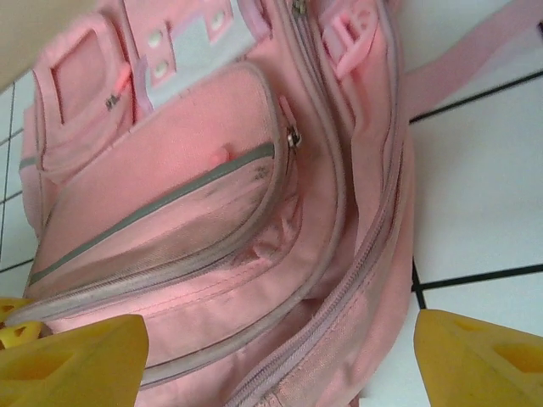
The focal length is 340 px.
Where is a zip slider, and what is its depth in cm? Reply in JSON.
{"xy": [125, 74], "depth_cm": 28.1}
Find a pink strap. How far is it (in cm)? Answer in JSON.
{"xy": [434, 80], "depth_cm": 20.5}
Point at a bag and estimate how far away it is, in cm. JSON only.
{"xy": [170, 170], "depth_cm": 22.5}
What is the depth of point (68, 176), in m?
0.298
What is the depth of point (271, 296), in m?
0.186
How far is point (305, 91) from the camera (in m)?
0.199
